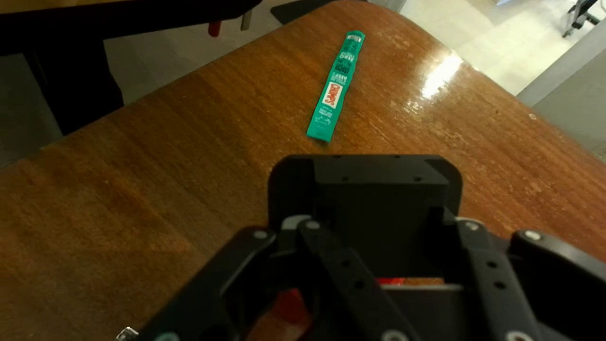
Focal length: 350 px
Can you estimate how far the surface at (132, 53) is from the green packet at (335, 87)? 53in
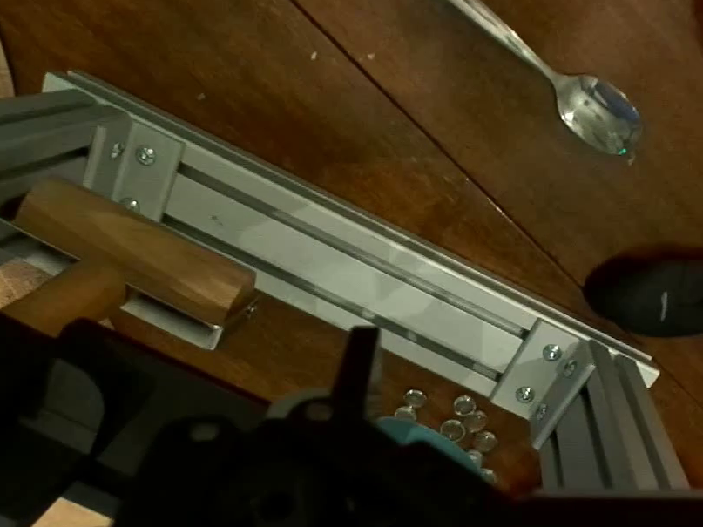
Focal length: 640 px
Can you estimate how far the wooden mallet at (138, 250) is from the spoon at (588, 107)? 12in
